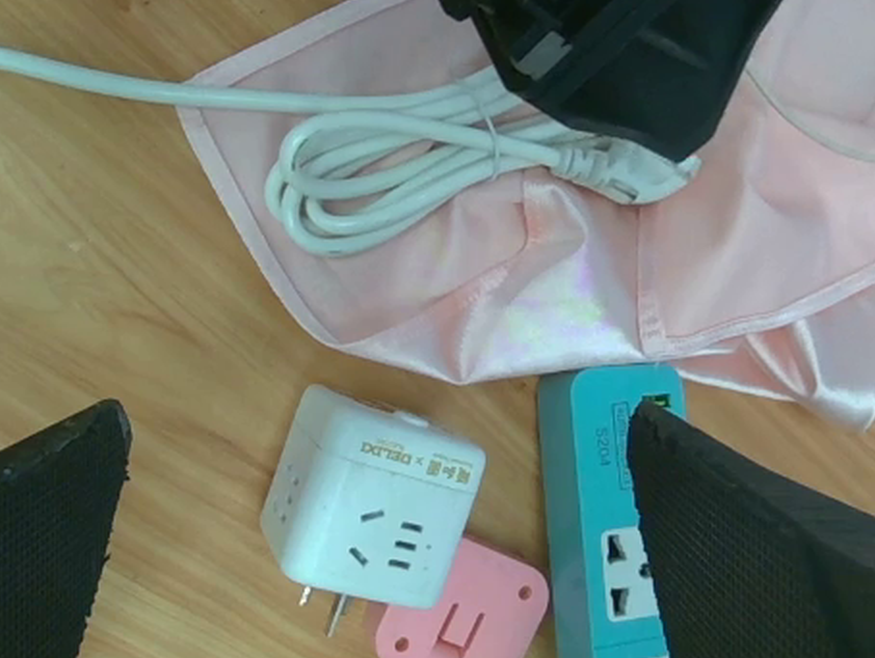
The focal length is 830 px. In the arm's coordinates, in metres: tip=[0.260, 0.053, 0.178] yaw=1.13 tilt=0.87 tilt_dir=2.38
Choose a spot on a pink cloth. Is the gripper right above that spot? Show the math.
Pink cloth: pixel (839, 284)
Where the gripper would land: (239, 339)
Offset right in the image ≈ 0.246 m
Offset up in the image ≈ 0.019 m
Image right, in the arm's axes = (cos(yaw), sin(yaw)) = (cos(1.13), sin(1.13)) = (0.427, 0.904)
Image up, in the arm's axes = (-sin(yaw), cos(yaw)) = (-0.904, 0.427)
Move = offset right × image right + offset up × image up = 0.246 × (0.427, 0.904) + 0.019 × (-0.904, 0.427) = (0.088, 0.230) m
New position = tip + move = (0.260, 0.053) + (0.088, 0.230) = (0.348, 0.283) m
Length of the move = √(0.088² + 0.230²) = 0.246 m
Lined up (within 0.02 m)? 0.246 ≥ 0.02, so no
